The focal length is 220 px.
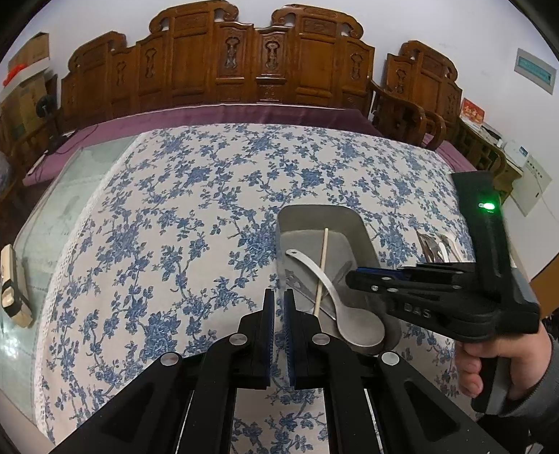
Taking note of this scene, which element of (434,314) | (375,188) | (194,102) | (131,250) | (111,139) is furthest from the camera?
(194,102)

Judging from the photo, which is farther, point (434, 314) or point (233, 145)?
point (233, 145)

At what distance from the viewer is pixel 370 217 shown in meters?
0.38

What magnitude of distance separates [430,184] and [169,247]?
0.64 metres

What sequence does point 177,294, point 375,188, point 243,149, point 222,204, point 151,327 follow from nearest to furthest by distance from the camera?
point 151,327 < point 177,294 < point 222,204 < point 375,188 < point 243,149

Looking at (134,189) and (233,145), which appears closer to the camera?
(134,189)

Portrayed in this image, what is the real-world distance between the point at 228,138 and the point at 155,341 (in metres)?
0.49

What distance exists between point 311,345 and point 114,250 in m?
0.35

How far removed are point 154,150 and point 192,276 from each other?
398 millimetres

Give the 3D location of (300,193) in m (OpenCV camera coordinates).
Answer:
(0.039, -0.063, 0.409)

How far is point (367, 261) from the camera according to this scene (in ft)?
0.93

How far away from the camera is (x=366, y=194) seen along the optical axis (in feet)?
1.42

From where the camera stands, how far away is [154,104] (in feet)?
3.33

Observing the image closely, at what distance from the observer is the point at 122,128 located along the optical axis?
2.874 ft

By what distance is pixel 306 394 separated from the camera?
19.2 cm

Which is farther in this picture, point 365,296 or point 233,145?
point 233,145

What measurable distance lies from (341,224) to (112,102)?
152.1cm

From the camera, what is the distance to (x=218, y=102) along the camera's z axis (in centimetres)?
108.0

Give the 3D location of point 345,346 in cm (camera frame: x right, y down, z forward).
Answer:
(2.5, 4.4, 7.2)

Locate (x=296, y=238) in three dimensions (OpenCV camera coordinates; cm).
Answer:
(2.6, 1.8, 33.4)

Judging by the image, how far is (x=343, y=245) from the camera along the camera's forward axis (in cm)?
33.4

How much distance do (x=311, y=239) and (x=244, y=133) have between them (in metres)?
0.39

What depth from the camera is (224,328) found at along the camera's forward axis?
23.8 cm
